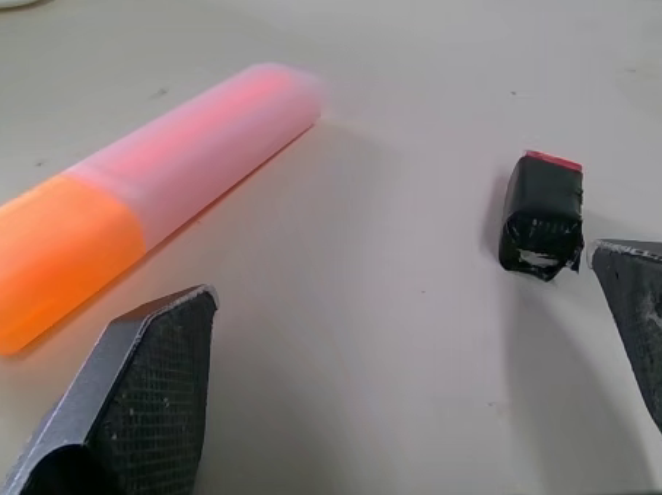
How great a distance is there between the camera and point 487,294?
127mm

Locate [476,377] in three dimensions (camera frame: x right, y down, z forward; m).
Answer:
(0.028, 0.025, 0.109)

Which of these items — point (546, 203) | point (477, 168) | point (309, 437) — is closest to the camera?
point (309, 437)

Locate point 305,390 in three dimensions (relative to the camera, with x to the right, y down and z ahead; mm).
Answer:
(-5, 26, 104)

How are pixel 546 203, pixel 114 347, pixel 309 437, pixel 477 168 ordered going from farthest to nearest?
pixel 477 168 → pixel 546 203 → pixel 309 437 → pixel 114 347

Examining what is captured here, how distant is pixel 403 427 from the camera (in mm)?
100

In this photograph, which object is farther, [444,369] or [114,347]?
[444,369]

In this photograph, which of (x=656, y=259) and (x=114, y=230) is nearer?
(x=656, y=259)

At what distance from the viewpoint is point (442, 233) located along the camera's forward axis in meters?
0.141

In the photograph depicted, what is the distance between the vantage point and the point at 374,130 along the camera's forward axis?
6.66 inches

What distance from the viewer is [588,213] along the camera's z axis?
15.5 cm

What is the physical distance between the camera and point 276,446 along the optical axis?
0.095 m

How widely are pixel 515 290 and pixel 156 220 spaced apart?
7.9 centimetres

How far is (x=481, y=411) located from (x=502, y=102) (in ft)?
0.397

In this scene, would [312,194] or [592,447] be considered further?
[312,194]

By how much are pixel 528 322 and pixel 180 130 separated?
0.089 metres

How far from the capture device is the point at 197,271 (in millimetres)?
123

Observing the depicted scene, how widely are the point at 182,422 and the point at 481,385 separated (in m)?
0.057

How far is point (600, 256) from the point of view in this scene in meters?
0.097

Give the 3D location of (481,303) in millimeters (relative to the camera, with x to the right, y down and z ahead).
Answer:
(33, 12, 125)

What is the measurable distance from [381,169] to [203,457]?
0.091 metres

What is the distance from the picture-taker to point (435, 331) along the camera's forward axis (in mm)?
118
